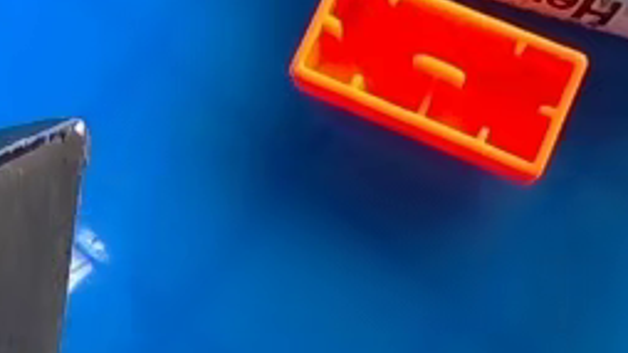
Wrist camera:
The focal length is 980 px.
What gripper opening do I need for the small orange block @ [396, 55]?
1.6 cm
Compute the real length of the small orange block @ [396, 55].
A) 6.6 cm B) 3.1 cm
B) 3.1 cm
